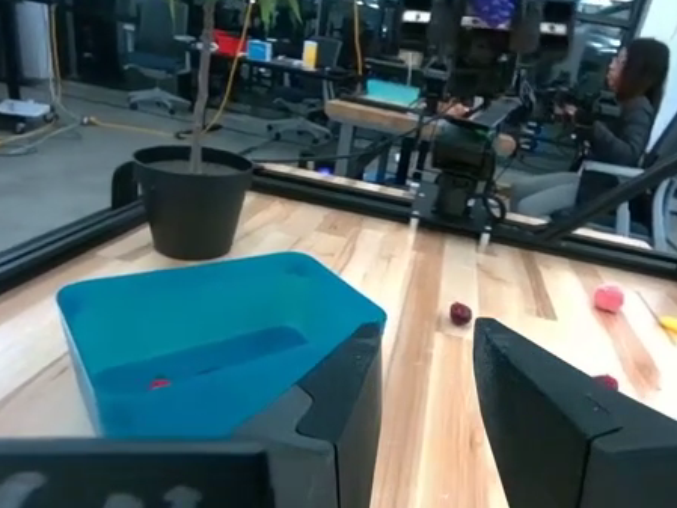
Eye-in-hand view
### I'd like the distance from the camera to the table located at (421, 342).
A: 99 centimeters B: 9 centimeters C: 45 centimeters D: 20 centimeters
C

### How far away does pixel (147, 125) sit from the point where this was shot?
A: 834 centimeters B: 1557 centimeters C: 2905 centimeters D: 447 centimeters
D

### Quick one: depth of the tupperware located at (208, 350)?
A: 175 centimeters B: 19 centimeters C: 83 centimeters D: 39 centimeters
D

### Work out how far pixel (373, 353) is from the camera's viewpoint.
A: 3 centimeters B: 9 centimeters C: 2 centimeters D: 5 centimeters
B

